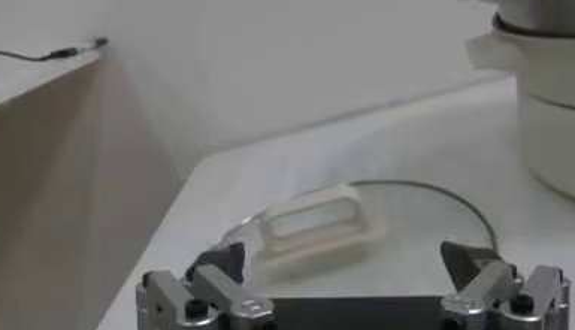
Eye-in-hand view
the spot at (109, 66) distance to camera: 80.3 cm
the spot at (176, 254) distance from lens: 53.6 cm
dist the spot at (96, 23) to the spot at (109, 66): 7.0 cm
Euclidean the spot at (27, 220)–the spot at (176, 254): 53.3 cm
the spot at (156, 29) range from camera: 77.1 cm
3D dist the spot at (156, 29) to the spot at (368, 165): 40.8 cm
camera-to-spot at (27, 220) distance: 93.1 cm
